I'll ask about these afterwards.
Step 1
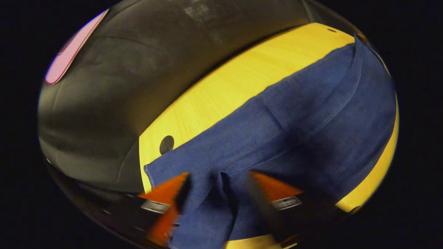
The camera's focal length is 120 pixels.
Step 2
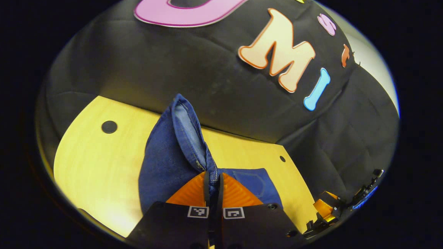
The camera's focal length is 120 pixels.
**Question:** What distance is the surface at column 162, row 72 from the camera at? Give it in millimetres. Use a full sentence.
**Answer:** Along the camera's viewing axis, the surface at column 162, row 72 is 272 mm out.

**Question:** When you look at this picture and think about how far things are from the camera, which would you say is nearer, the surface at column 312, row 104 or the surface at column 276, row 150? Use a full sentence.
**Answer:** When the surface at column 312, row 104 and the surface at column 276, row 150 are compared by distance to the camera, the closer is the surface at column 312, row 104.

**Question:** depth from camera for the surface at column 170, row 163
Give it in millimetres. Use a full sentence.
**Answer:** Measured from the camera, the surface at column 170, row 163 is 146 mm away.

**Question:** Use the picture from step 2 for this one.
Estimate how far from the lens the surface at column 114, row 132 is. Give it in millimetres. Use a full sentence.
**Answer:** The distance between the camera and the surface at column 114, row 132 comes out to 259 mm.

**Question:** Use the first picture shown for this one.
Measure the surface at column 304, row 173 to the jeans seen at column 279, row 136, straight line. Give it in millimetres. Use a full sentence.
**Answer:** The segment joining the surface at column 304, row 173 and the jeans seen at column 279, row 136 has a length of 70 mm.

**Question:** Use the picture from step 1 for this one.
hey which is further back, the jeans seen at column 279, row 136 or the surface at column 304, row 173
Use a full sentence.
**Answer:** Of the jeans seen at column 279, row 136 and the surface at column 304, row 173, the more distant from the viewpoint is the jeans seen at column 279, row 136.

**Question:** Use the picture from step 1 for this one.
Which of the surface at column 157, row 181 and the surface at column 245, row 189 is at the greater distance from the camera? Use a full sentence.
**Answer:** Of the surface at column 157, row 181 and the surface at column 245, row 189, the more remote from the camera is the surface at column 157, row 181.

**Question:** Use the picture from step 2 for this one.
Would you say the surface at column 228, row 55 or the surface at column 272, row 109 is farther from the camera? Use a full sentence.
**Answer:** Seen from the camera, of the surface at column 228, row 55 and the surface at column 272, row 109 the further one is the surface at column 272, row 109.

